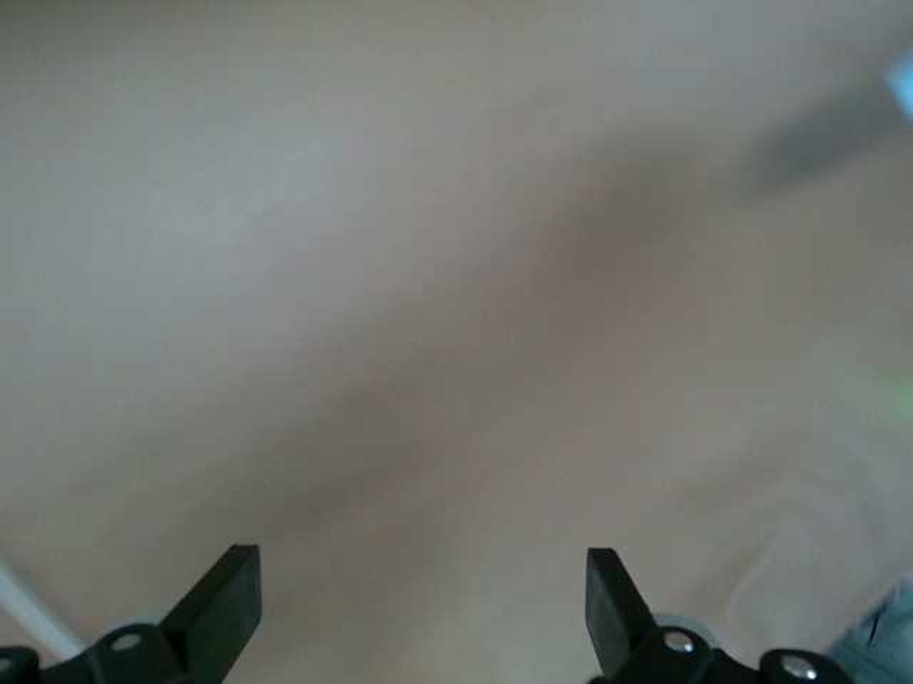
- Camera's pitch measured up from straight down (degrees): 19
